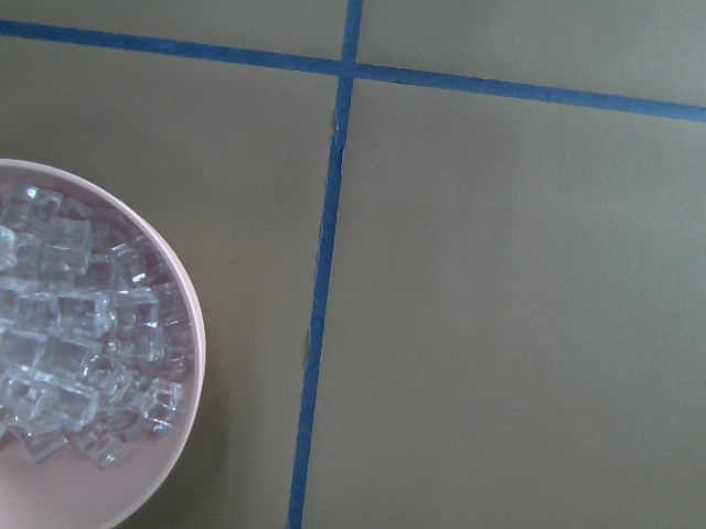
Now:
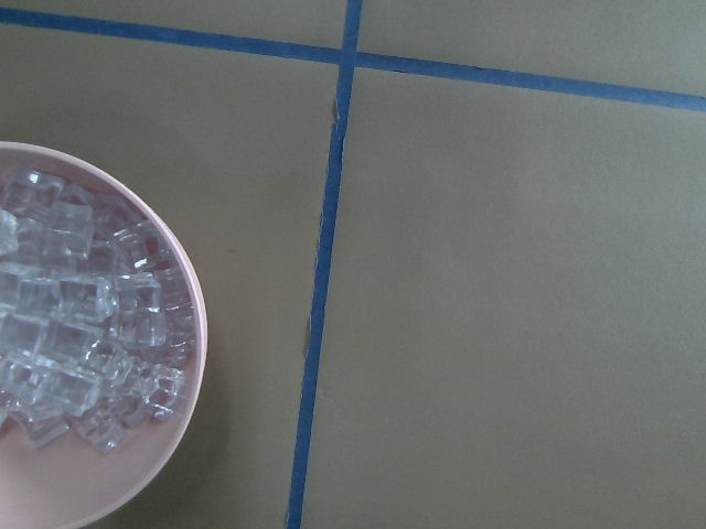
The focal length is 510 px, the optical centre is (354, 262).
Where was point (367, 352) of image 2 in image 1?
[367, 364]
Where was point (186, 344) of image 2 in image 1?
[185, 358]
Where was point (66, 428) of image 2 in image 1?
[65, 441]
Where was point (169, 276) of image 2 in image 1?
[167, 290]
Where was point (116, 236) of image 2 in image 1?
[114, 251]
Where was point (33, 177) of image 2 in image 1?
[31, 193]
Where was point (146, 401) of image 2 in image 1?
[144, 416]
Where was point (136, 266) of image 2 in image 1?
[134, 280]
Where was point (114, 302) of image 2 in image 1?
[112, 317]
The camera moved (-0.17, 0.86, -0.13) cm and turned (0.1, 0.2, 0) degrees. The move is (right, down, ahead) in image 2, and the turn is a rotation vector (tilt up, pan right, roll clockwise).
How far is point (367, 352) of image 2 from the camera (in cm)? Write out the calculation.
Match in image 1: (367, 364)
Lens distortion: small
Without the rotation = (367, 364) rotated by (-0.1, -0.2, 0) degrees = (365, 365)
Disparity in y = 365 - 352 = 13 px
Pixels from centre = 365 - 262 = 103 px
Depth = (focal length * move down - pixels from centre * move ahead) / disparity = (510 * 0.86 - 103 * (-0.13)) / 13 = (438.6 - (-13.39)) / 13 = 451.99 / 13 = 34.8 cm
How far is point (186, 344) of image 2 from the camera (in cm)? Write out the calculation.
Match in image 1: (185, 358)
Lens distortion: small
Without the rotation = (185, 358) rotated by (-0.1, -0.2, 0) degrees = (183, 359)
Disparity in y = 359 - 344 = 15 px
Pixels from centre = 359 - 262 = 97 px
Depth = (focal length * move down - pixels from centre * move ahead) / disparity = (510 * 0.86 - 97 * (-0.13)) / 15 = (438.6 - (-12.61)) / 15 = 451.21 / 15 = 30.1 cm
